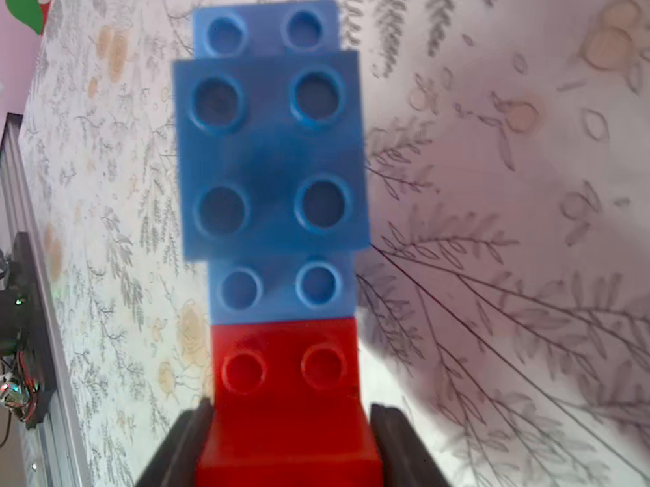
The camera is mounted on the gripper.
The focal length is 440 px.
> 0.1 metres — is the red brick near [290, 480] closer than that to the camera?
yes
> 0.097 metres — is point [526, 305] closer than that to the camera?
no
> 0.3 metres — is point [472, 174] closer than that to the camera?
yes
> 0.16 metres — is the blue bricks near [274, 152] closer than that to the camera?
yes
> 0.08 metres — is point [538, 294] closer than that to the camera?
no
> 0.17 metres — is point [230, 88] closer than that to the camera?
yes
